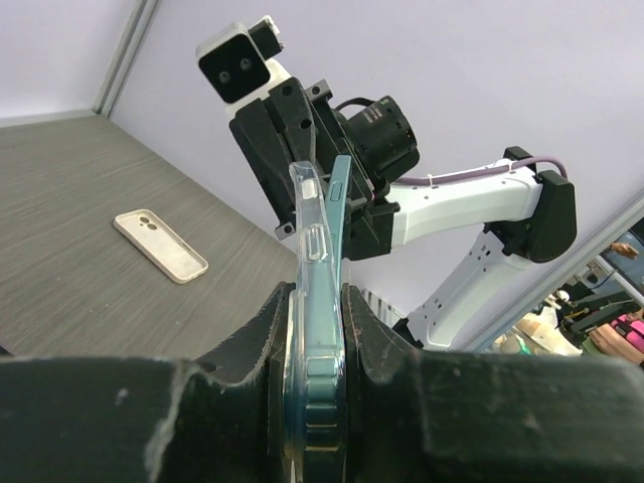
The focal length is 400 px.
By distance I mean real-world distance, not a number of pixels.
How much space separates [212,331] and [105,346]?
5.72 inches

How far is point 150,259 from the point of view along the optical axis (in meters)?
0.58

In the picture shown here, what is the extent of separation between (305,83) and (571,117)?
1.685 feet

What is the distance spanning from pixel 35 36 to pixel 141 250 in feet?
1.28

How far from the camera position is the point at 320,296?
100mm

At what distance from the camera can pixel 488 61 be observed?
724 mm

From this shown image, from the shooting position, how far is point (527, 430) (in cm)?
3.0

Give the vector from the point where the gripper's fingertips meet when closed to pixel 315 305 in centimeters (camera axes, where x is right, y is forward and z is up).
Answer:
(0.2, -5.2, 0.3)

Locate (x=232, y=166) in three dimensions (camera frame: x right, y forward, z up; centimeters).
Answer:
(-20.1, 88.1, 17.2)

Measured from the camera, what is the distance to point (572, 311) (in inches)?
55.39

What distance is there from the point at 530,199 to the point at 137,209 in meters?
0.57

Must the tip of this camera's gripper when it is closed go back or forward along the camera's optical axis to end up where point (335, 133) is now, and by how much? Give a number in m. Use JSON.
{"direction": "forward", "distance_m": 0.150}

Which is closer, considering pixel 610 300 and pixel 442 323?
pixel 442 323

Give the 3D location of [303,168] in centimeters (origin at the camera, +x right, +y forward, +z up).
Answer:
(-0.9, 17.7, 3.4)

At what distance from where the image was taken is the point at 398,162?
0.37 meters

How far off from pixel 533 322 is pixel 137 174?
4.216 ft

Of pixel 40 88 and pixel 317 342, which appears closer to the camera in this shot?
pixel 317 342

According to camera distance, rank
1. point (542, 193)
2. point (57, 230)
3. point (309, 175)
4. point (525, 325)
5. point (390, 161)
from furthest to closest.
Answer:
point (525, 325), point (57, 230), point (542, 193), point (390, 161), point (309, 175)

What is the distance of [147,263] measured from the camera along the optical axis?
57.0 cm

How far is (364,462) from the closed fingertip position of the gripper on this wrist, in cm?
8.8

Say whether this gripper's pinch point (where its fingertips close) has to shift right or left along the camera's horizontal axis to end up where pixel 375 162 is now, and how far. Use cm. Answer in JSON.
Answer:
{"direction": "right", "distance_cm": 5.2}

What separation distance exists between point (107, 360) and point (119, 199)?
0.68m

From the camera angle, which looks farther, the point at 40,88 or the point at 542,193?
the point at 40,88

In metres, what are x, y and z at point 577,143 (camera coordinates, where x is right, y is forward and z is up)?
(0.491, 0.755, 0.194)

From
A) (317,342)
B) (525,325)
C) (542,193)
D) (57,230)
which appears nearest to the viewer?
(317,342)

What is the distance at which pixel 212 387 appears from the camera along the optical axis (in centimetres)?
4.1

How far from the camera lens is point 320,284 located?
104mm
